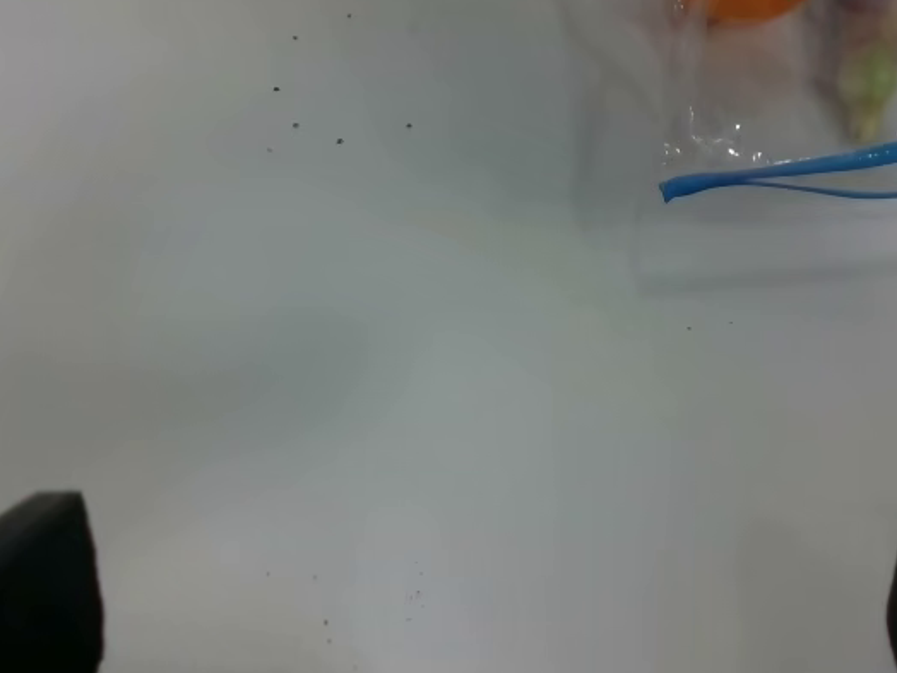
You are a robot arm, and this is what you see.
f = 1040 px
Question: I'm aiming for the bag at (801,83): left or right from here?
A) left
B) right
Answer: B) right

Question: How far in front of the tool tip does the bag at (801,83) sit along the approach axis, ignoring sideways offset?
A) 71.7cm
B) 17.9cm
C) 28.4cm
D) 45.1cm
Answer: C) 28.4cm

